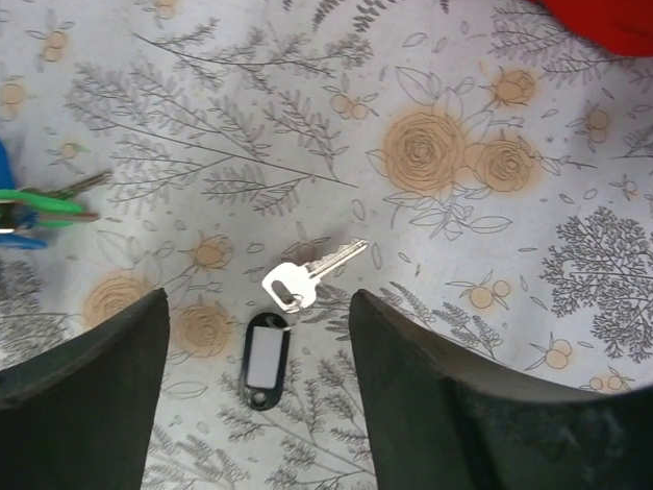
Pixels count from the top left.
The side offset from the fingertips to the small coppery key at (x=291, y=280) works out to 0.016 metres to the right.
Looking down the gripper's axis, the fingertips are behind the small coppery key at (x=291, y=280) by 0.049 metres.
